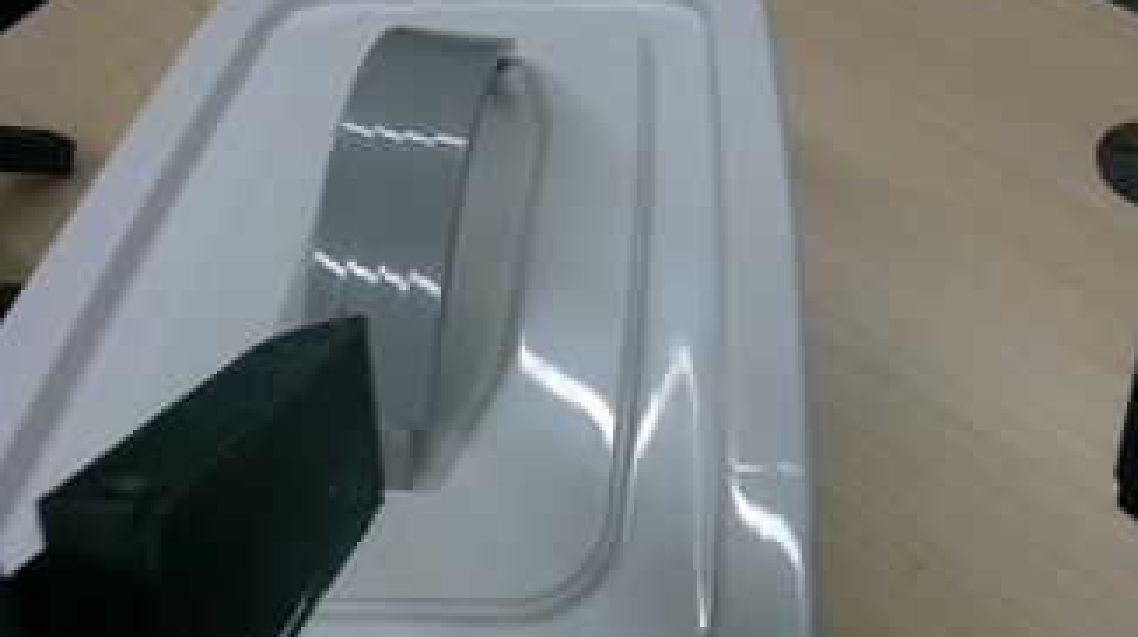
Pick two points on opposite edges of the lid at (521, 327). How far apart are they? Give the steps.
Physical span: about 17.6 cm
Edges: (1, 327), (803, 327)
Apparent span = 803 - 1 = 802 px
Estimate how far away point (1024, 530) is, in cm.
28.3
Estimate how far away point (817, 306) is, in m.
0.33
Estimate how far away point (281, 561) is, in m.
0.07
